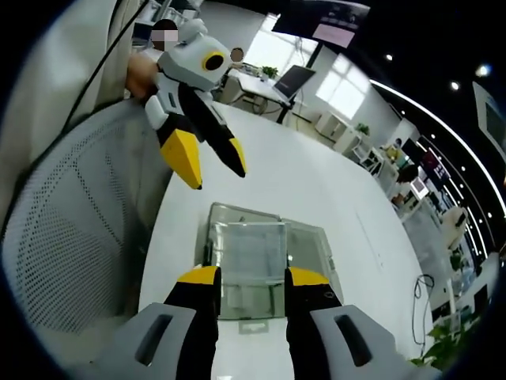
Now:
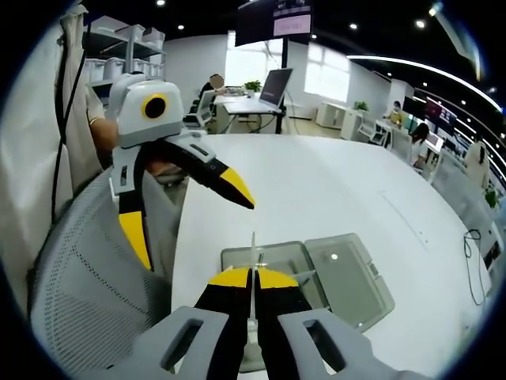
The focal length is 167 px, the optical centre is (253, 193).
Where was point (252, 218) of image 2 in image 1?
[239, 186]
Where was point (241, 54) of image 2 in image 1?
[270, 38]
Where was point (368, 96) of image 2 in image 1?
[373, 123]
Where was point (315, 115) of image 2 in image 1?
[317, 121]
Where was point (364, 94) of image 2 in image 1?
[371, 120]
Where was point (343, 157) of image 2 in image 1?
[330, 166]
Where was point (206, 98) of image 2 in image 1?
hidden
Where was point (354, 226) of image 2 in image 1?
[323, 223]
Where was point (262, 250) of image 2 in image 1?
[245, 214]
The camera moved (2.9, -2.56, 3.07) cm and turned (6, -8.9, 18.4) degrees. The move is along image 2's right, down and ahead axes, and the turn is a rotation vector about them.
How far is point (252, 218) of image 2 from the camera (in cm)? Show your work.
In image 1: (239, 186)
Lens distortion: small
Corrected for the turn = (239, 186) rotated by (-6, 8.9, -18.4) degrees = (266, 204)
Disparity in x = 266 - 252 = 14 px
Pixels from centre = 266 - 253 = 13 px
Depth = (focal length * move right - pixels from centre * move ahead) / disparity = (167 * 2.9 - 13 * 3.07) / 14 = (484.3 - 39.91) / 14 = 444.39 / 14 = 31.7 cm
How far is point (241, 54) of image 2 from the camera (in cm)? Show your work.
In image 1: (270, 38)
Lens distortion: too large to triangulate
Estimated depth: about 339.3 cm
